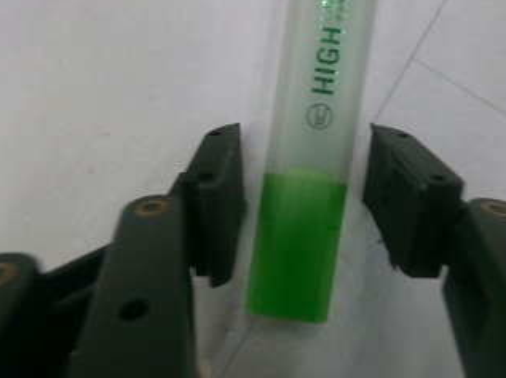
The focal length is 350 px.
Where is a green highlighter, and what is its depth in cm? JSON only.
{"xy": [326, 47], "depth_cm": 9.3}
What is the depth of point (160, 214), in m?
0.07
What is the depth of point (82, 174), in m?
0.11
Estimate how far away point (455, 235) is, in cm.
7.5
